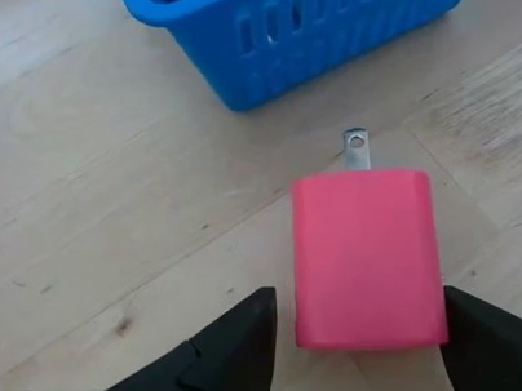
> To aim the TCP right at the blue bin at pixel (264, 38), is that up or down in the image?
Up, toward the blue bin.
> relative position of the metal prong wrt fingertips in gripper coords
0.3 centimeters to the right, 3.7 centimeters up and 3.8 centimeters forward, gripper frame.
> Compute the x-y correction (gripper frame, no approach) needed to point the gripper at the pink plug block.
Translate 0.1 centimeters to the right and 1.8 centimeters up.
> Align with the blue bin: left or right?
It's left for the blue bin.
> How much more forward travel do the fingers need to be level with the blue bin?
Looks like 2.1 centimeters.
